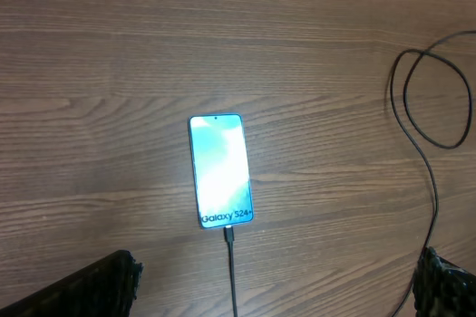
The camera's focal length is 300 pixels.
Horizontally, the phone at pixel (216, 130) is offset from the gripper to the left.
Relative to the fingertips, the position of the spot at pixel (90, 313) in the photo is lower.
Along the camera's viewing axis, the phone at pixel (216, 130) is 0.42 m out.
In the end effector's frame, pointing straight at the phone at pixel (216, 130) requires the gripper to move down.
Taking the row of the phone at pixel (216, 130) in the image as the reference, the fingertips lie below it.
